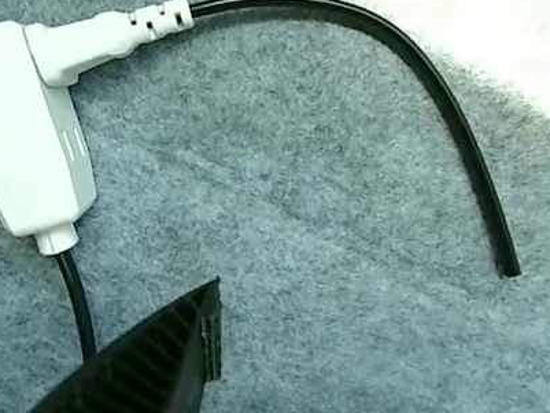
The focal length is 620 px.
Measured from the camera, the farther of point 472,10 and point 135,338 is point 472,10.
The distance separating point 472,331 and point 135,338 is roughly 11 cm.
Looking through the camera, point 549,39 is about 16 cm away.
From the lens, point 113,6 is about 16 cm away.
Point 217,207 sits 17 cm from the camera.
